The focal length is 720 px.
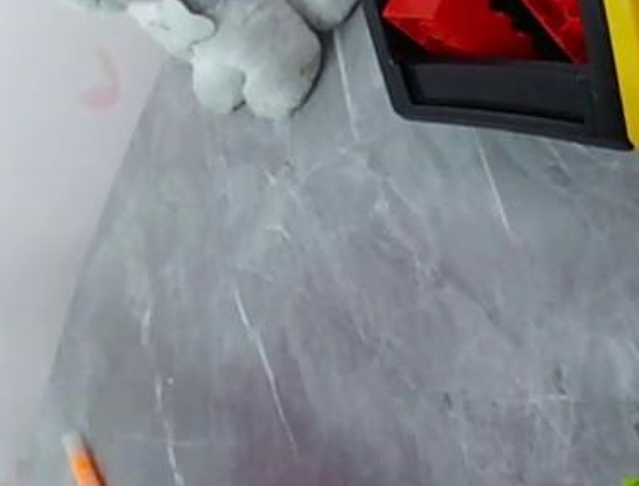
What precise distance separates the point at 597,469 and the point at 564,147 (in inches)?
4.96

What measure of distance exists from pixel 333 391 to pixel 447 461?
76mm

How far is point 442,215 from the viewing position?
31.0 cm

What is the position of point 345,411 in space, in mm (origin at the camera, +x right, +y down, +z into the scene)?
(10, 75, 316)

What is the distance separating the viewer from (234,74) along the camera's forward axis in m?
0.463

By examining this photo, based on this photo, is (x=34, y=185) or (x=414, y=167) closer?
(x=414, y=167)

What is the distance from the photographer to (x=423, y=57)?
0.940ft

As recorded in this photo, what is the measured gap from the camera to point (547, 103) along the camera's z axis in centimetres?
23.9

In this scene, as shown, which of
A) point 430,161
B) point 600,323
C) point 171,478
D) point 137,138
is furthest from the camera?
point 137,138

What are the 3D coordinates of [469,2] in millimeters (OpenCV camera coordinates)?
(56, -92, 262)

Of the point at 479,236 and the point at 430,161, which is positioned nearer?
the point at 479,236

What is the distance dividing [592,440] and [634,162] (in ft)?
0.335

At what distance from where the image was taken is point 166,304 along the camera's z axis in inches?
18.82

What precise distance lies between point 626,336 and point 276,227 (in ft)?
0.726

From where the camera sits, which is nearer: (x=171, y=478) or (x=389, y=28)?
(x=389, y=28)

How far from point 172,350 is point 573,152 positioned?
287 millimetres

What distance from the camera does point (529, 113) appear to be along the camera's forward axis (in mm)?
248

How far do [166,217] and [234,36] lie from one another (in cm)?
17.1

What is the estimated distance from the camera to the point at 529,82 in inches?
9.46

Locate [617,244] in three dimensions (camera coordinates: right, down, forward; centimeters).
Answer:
(10.4, 0.1, 23.9)

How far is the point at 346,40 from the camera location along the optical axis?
1.366ft

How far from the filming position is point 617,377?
0.223 metres

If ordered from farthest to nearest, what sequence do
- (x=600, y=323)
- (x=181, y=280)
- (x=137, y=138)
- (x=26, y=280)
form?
1. (x=26, y=280)
2. (x=137, y=138)
3. (x=181, y=280)
4. (x=600, y=323)
